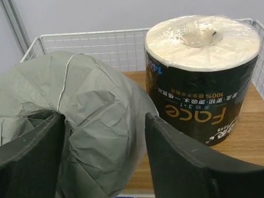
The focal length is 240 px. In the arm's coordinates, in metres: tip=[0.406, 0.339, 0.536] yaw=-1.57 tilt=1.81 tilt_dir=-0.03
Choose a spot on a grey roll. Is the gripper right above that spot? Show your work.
Grey roll: at (91, 98)
Spot straight below the gripper: (103, 116)
Offset right in the picture ~ -0.004 m
Offset up in the picture ~ -0.005 m (measured parallel to the ground, though from here the point appears above the landing spot)
Picture right, in the arm's axes = (cos(yaw), sin(yaw)) = (cos(-1.57), sin(-1.57)) = (0.001, -1.000)
Picture up, in the arm's axes = (-sin(yaw), cos(yaw)) = (1.000, 0.001)
Move = offset right * picture right + offset up * picture up = -0.004 * (0.001, -1.000) + (-0.005) * (1.000, 0.001) = (-0.005, 0.004) m
Target = tip + move = (0.406, 0.339) + (-0.005, 0.004) = (0.401, 0.343) m
Distance to move = sqrt((-0.005)**2 + 0.004**2) = 0.006 m
Lined up (within 0.02 m)? 0.006 < 0.02, so yes
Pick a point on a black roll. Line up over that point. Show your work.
Black roll: at (202, 85)
Spot straight below the gripper: (103, 116)
Offset right in the picture ~ 0.078 m
Offset up in the picture ~ 0.049 m
Picture right, in the arm's axes = (cos(yaw), sin(yaw)) = (cos(-1.57), sin(-1.57)) = (0.001, -1.000)
Picture up, in the arm's axes = (-sin(yaw), cos(yaw)) = (1.000, 0.001)
Move = offset right * picture right + offset up * picture up = 0.078 * (0.001, -1.000) + 0.049 * (1.000, 0.001) = (0.049, -0.078) m
Target = tip + move = (0.406, 0.339) + (0.049, -0.078) = (0.455, 0.261) m
Distance to move = sqrt(0.049**2 + (-0.078)**2) = 0.092 m
Lined up to begin with (within 0.02 m)? 0.092 >= 0.02, so no
